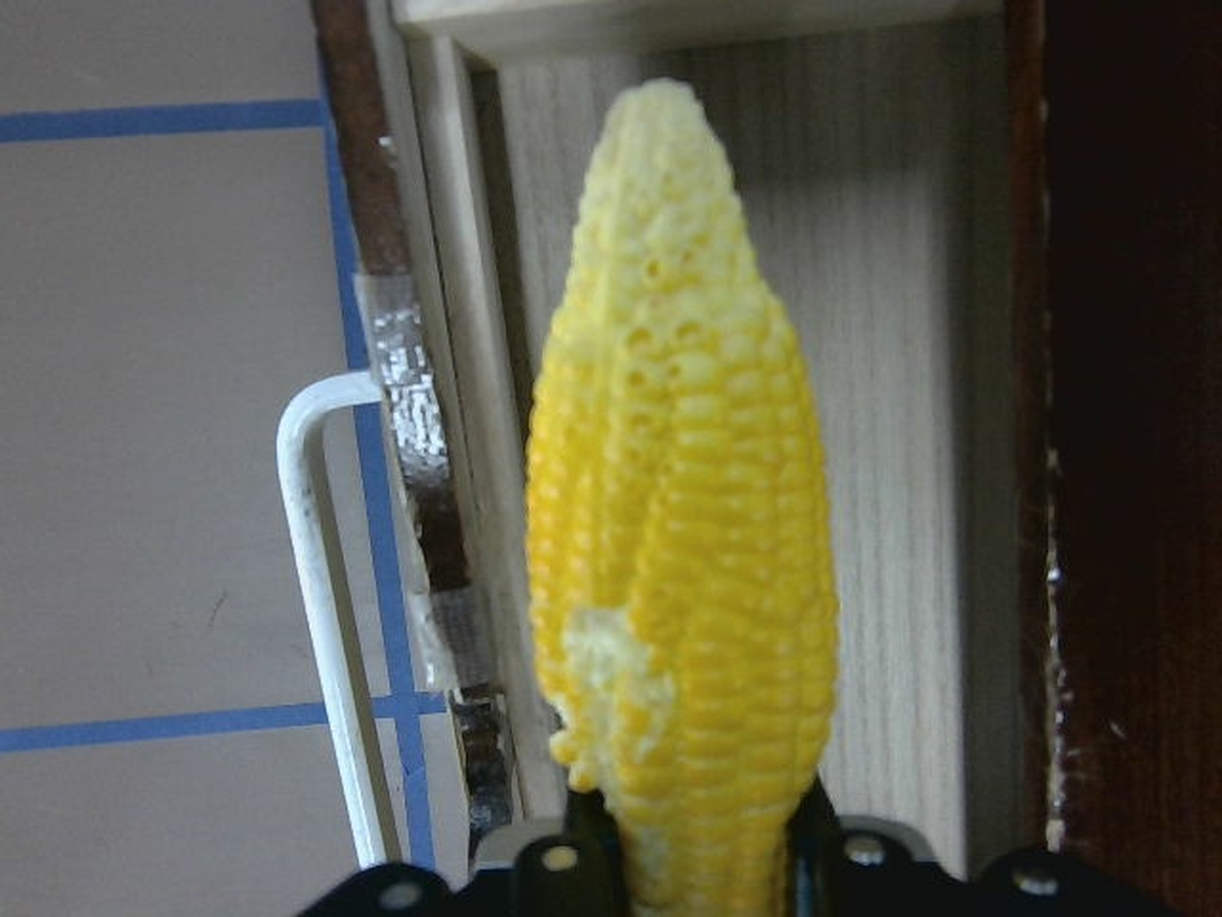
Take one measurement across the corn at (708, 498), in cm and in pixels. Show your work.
Physical size ≈ 4.0 cm
Endpoints: (525, 508), (825, 492)
Size in the image = √((825 - 525)² + (508 - 492)²) = 300 px
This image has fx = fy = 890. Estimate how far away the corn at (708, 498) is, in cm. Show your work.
Distance = focal length × physical size / size in the image = 890 × 4.0 / 300 = 11.9 cm
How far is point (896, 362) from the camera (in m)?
0.23
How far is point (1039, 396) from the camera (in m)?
0.15
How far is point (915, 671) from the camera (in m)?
0.25
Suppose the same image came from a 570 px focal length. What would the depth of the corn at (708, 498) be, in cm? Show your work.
Distance = focal length × physical size / size in the image = 570 × 4.0 / 300 = 7.6 cm
